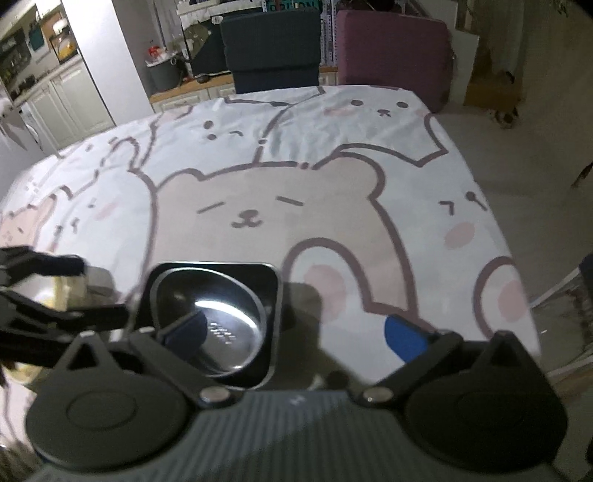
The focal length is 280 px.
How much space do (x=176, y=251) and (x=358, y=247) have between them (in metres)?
0.211

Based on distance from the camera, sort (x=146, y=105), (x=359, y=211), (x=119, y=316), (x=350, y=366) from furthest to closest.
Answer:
(x=146, y=105), (x=359, y=211), (x=350, y=366), (x=119, y=316)

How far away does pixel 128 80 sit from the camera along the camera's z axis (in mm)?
1549

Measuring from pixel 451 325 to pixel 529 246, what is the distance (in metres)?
1.383

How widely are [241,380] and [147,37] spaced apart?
2548 mm

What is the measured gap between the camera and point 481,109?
177.1cm

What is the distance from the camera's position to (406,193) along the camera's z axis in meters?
0.322

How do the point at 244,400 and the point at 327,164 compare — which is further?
the point at 327,164

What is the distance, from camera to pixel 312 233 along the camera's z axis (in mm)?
303

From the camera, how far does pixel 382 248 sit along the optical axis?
11.18 inches

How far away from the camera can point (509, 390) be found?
4.6 centimetres

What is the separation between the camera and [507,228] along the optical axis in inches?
45.03

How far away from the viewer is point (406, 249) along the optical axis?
281mm

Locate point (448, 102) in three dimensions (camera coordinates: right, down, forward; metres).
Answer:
(1.271, -1.257, 1.808)

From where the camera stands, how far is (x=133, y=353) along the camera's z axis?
75mm

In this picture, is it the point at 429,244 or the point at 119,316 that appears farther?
the point at 429,244

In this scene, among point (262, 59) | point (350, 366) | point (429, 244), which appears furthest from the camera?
point (262, 59)

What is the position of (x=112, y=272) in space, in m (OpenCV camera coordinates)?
(-0.242, 0.027, 0.303)

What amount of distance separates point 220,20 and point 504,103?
2.489 metres

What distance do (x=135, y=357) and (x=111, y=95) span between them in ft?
8.266

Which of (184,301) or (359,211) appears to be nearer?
(184,301)

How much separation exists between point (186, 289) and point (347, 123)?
0.354 m

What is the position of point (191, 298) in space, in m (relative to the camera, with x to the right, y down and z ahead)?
(-0.099, 0.043, 0.244)
